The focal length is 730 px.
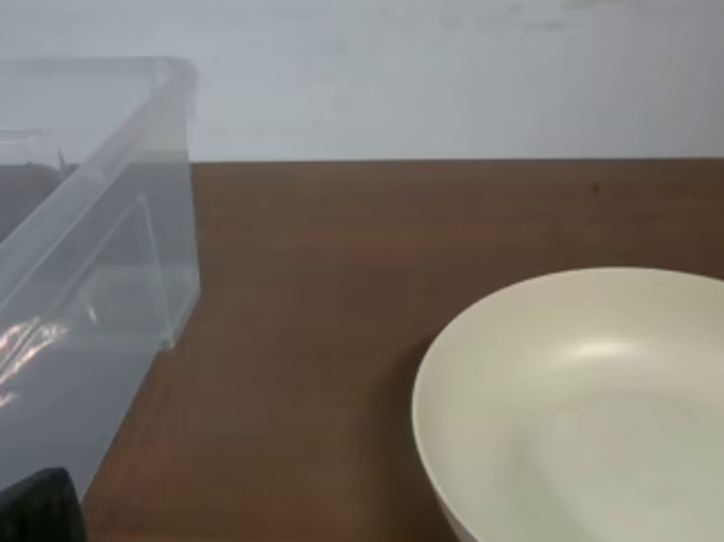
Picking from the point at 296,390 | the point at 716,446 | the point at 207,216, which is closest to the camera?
the point at 716,446

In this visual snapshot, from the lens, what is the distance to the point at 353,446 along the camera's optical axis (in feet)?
1.12

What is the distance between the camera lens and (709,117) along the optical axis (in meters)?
0.57

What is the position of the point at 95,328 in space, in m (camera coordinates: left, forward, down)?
(0.107, 0.307, 0.023)

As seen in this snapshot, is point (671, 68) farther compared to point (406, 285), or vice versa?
point (671, 68)

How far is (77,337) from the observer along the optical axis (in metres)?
0.29

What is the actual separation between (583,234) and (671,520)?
24.5cm

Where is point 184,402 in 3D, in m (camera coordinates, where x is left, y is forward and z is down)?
(0.087, 0.377, 0.065)

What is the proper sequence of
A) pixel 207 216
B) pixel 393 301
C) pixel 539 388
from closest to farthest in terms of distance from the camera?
pixel 539 388 → pixel 393 301 → pixel 207 216

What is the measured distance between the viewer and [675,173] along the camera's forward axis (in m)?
0.57

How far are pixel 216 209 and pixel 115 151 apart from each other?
0.856ft

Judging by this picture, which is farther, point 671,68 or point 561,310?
point 671,68

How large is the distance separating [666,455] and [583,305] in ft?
0.27

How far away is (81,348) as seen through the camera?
0.975ft

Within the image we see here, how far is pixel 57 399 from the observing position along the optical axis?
282mm

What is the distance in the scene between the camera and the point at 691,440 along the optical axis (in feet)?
1.06

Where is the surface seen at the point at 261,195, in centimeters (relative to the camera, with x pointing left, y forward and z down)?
(7.7, 57.7, -5.9)

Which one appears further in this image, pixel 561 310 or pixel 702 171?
pixel 702 171

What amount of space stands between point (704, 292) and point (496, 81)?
11.39 inches

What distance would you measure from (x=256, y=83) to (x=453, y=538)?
0.42 meters

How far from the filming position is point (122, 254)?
32.8 centimetres

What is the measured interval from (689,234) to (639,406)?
19.3 centimetres

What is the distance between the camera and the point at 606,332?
1.193 ft
